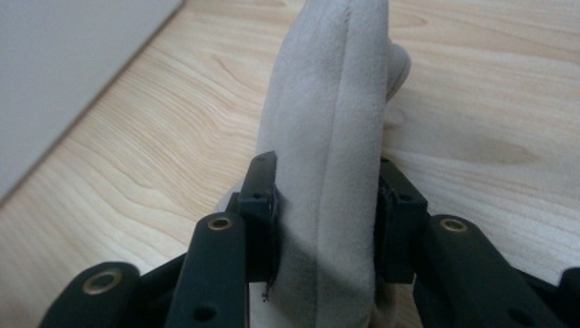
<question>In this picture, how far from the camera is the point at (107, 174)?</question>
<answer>about 18.7 cm</answer>
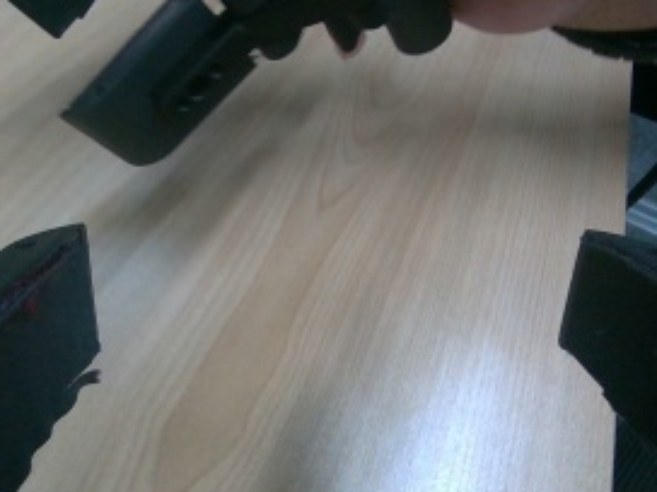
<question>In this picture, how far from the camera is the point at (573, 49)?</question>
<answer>about 33.6 cm</answer>
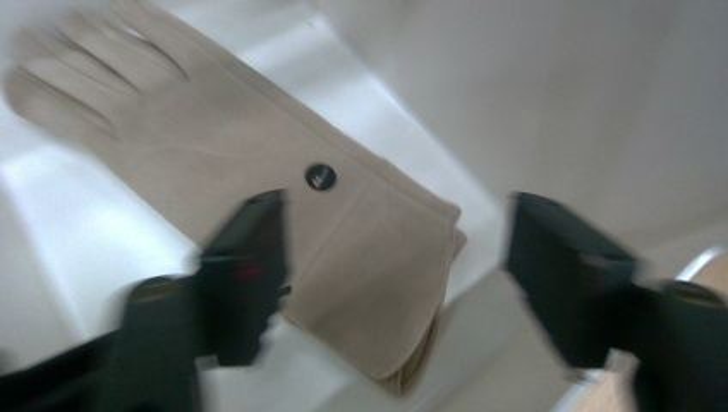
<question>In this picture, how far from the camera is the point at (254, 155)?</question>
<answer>about 17.5 cm</answer>
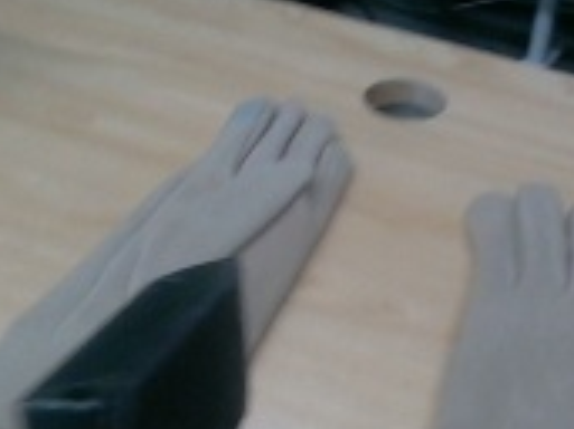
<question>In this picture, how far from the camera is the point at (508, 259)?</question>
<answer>about 30.6 cm</answer>
